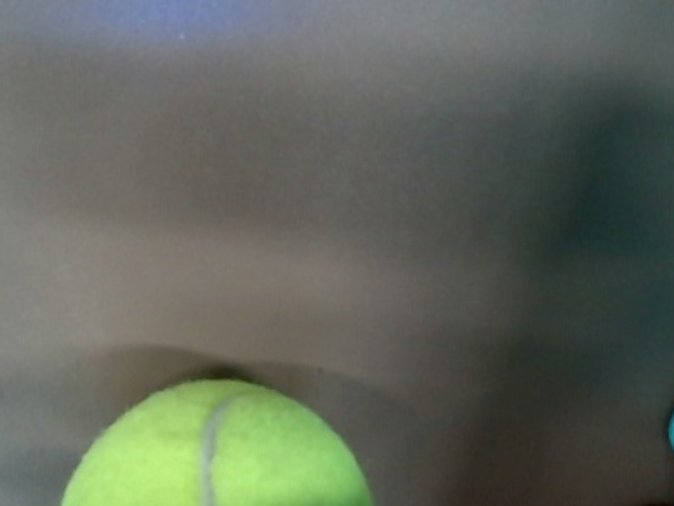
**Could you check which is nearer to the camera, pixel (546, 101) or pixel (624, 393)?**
pixel (546, 101)

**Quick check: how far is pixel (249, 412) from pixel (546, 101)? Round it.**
around 9 cm

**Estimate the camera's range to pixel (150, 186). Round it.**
around 14 cm

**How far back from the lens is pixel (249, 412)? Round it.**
around 13 cm

